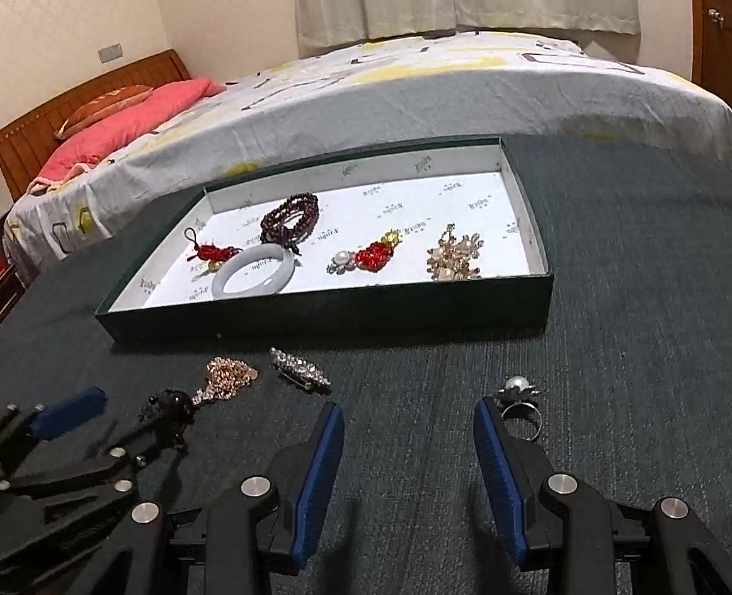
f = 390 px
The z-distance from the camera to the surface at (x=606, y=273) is 20.9cm.
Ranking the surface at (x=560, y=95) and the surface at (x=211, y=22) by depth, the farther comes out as the surface at (x=211, y=22).
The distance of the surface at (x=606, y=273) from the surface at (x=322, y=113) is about 48.5cm.
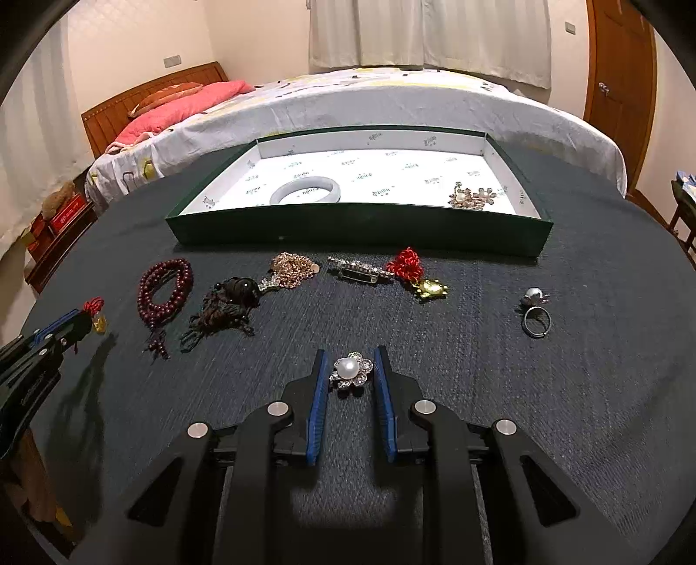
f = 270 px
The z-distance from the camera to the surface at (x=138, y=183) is 69.8cm.
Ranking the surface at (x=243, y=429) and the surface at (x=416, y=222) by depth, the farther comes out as the surface at (x=416, y=222).
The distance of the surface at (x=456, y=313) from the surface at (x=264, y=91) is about 131.2cm.
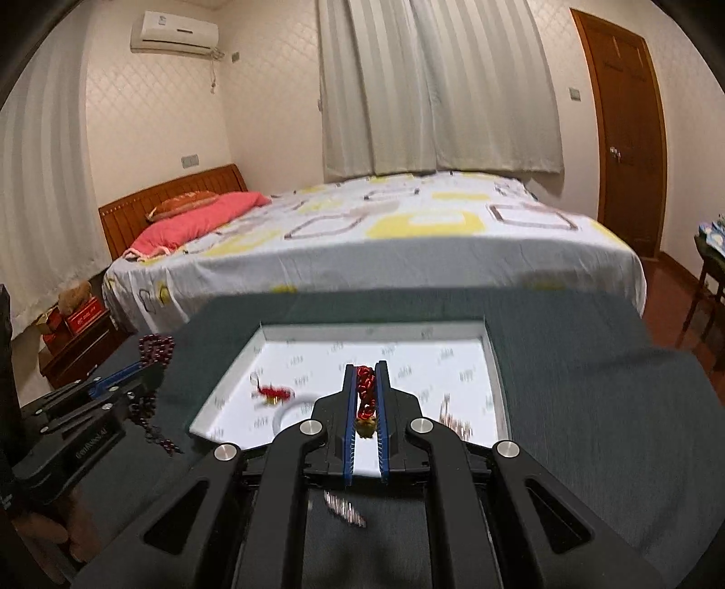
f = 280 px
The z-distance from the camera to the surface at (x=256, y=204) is 156.6cm.
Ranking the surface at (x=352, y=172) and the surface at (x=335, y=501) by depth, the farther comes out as the surface at (x=352, y=172).
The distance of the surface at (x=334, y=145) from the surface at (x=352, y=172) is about 24.1cm.
